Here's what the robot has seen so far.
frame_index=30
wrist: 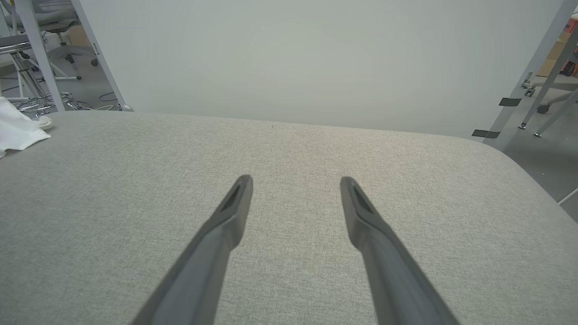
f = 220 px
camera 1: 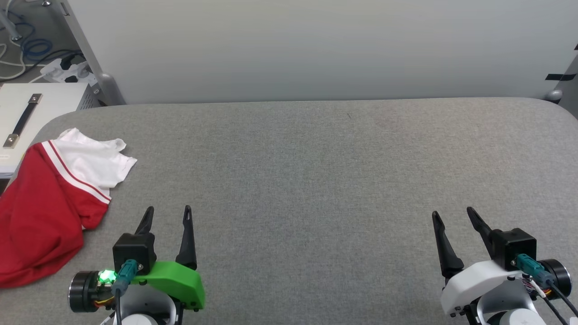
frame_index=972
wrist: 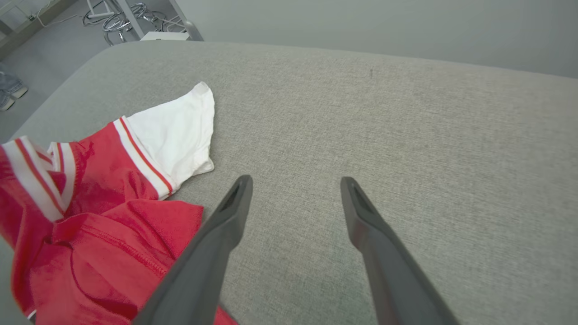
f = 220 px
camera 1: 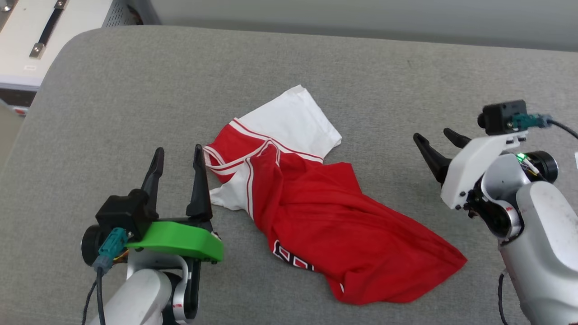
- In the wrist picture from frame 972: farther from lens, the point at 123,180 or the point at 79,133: point at 79,133
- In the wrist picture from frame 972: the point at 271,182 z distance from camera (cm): 20.1
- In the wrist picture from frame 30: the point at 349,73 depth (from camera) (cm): 56.6
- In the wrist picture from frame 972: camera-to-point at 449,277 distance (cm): 14.2
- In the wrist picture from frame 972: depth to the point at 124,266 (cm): 15.7
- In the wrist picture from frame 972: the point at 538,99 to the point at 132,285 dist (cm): 37.5
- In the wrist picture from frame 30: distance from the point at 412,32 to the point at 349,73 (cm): 15.8
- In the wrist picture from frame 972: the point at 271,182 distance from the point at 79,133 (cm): 31.5
